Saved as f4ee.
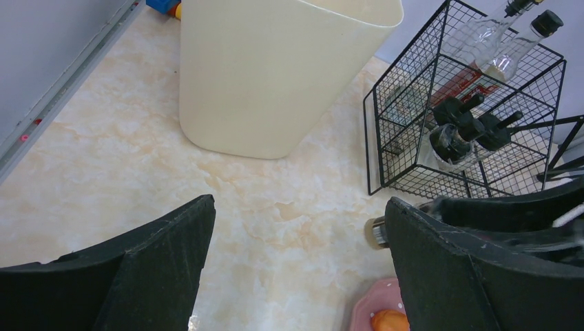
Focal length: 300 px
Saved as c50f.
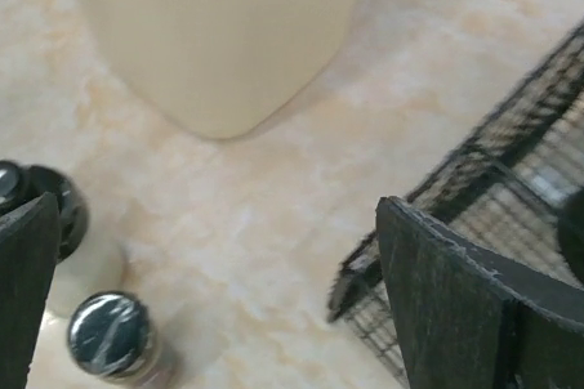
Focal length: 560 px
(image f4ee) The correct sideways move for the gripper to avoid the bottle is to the left.
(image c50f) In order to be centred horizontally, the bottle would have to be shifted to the right.
